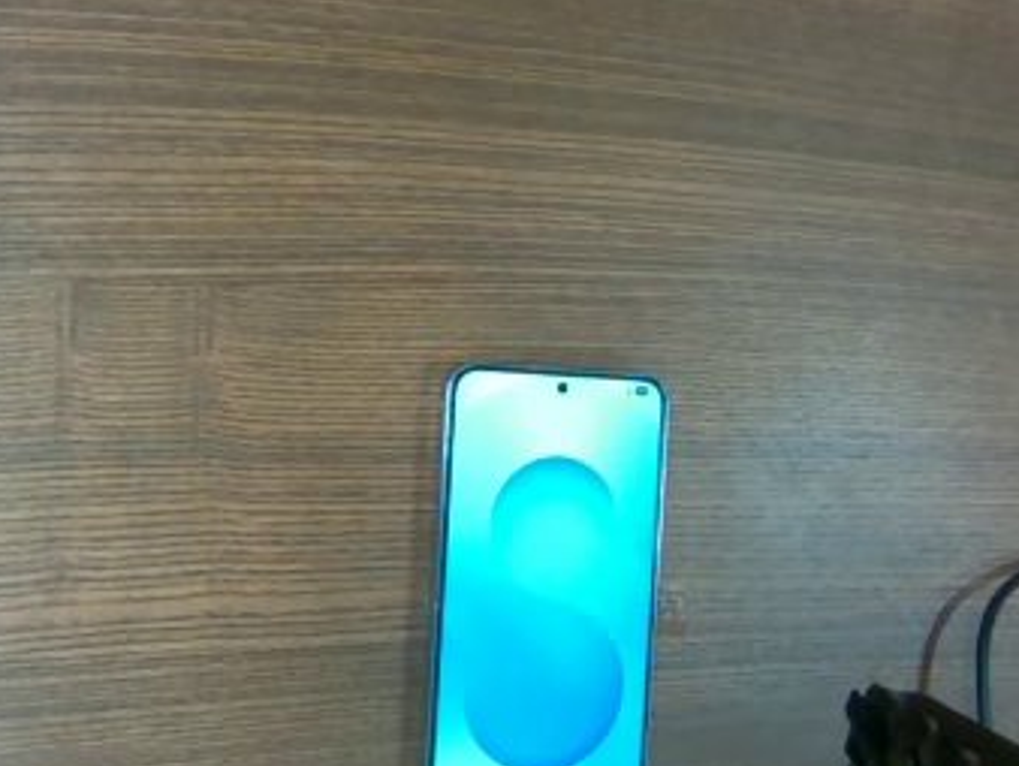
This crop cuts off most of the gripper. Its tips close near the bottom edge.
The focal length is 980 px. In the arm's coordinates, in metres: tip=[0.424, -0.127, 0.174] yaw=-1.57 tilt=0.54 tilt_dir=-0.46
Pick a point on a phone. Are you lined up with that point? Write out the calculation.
Phone: pixel (553, 432)
Going straight down, the gripper lands at: (239, 522)
Offset right in the image ≈ 0.091 m
Offset up in the image ≈ 0.026 m
Image right, in the arm's axes = (cos(yaw), sin(yaw)) = (cos(-1.57), sin(-1.57)) = (0.001, -1.000)
Image up, in the arm's axes = (-sin(yaw), cos(yaw)) = (1.000, 0.001)
Move = offset right × image right + offset up × image up = 0.091 × (0.001, -1.000) + 0.026 × (1.000, 0.001) = (0.026, -0.091) m
Goal = tip + move = (0.424, -0.127) + (0.026, -0.091) = (0.450, -0.218) m
Length of the move = √(0.026² + (-0.091)²) = 0.095 m
Lined up (within 0.02 m)? 0.095 ≥ 0.02, so no
